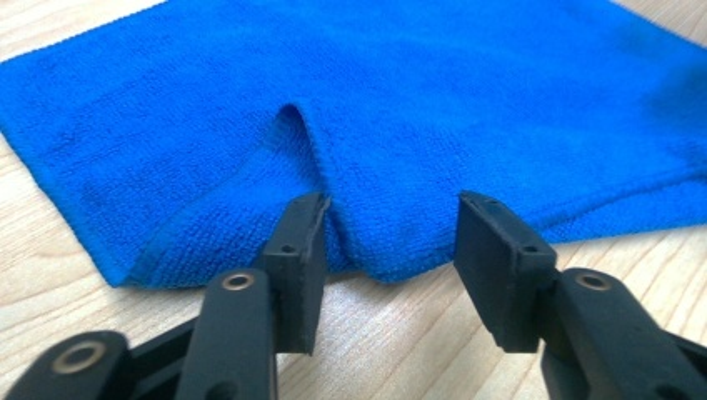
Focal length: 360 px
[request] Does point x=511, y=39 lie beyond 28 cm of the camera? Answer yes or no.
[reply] No
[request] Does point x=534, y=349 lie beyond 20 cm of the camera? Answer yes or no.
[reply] No
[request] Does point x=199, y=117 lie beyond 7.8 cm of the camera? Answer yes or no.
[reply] Yes
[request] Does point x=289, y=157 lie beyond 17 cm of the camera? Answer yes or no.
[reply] No
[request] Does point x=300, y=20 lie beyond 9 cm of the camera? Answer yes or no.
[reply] Yes
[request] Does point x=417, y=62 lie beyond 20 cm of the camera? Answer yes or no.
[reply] No
